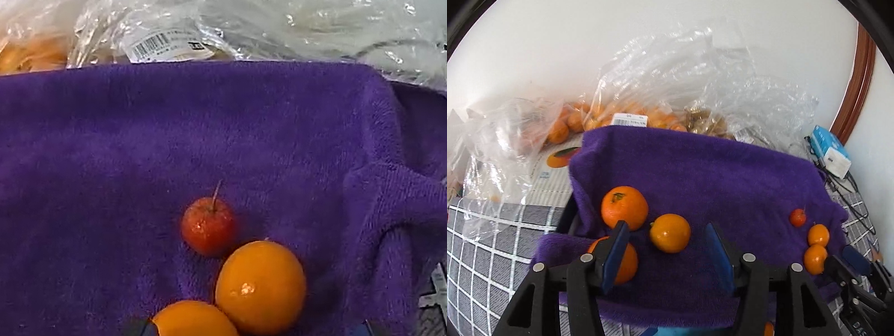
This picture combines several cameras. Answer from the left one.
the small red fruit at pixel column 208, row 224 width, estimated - 1 in
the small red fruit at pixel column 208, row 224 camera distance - 7 in
